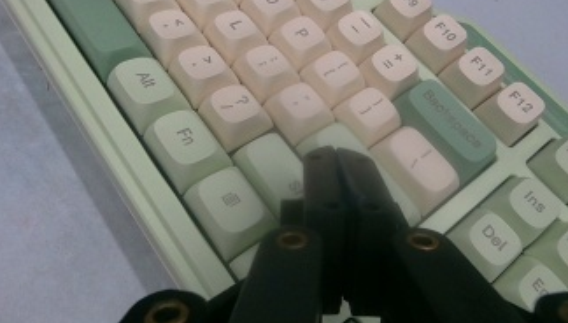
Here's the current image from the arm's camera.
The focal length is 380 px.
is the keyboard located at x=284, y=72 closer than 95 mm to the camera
no

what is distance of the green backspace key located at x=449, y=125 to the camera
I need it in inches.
5 in

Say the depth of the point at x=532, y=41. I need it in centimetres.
22 cm

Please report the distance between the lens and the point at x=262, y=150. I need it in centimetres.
11 cm

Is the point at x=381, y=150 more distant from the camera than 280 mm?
no

